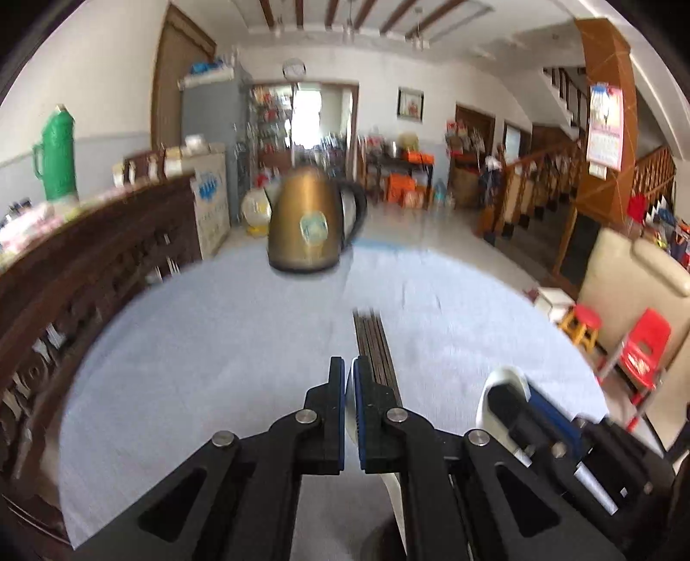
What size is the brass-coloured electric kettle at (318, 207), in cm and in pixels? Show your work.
Physical size ≈ 19.5 cm
Edges: (312, 272), (322, 171)
Size in pixels = √((322 − 312)² + (272 − 171)²) = 101 px
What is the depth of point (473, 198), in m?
4.16
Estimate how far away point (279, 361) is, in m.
0.32
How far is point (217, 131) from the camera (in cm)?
207.3
